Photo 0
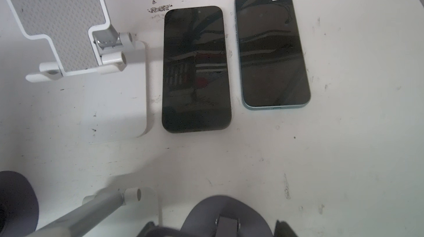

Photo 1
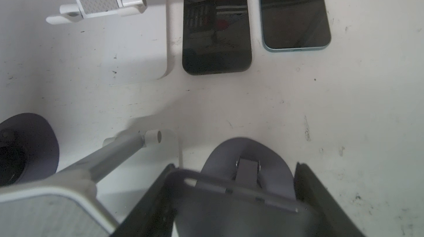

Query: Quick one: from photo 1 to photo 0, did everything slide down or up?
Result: Down
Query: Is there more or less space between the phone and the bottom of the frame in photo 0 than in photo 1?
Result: Less
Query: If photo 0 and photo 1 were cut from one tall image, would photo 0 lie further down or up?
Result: Up
